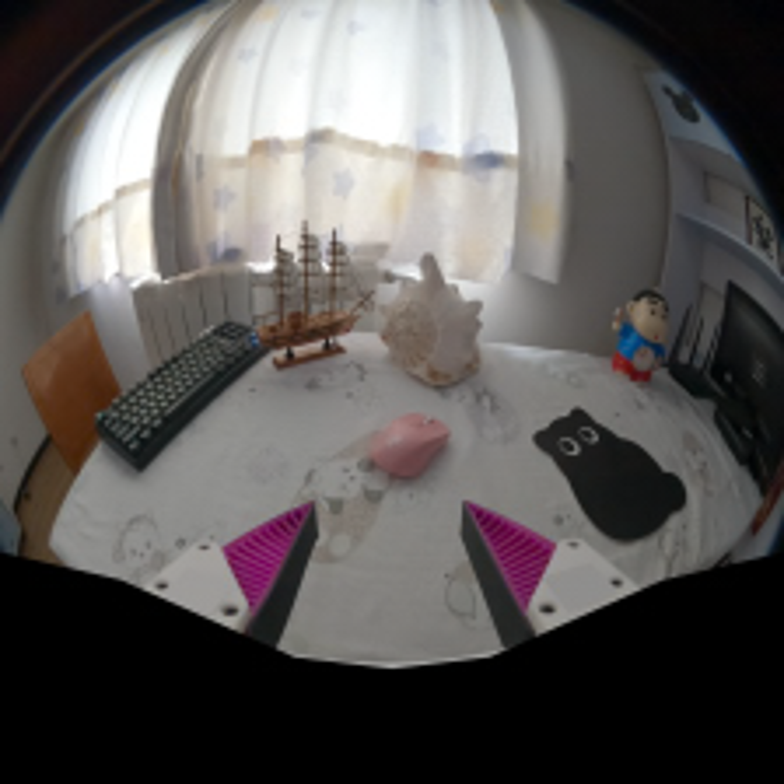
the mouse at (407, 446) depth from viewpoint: 33 cm.
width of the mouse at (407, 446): 8 cm.
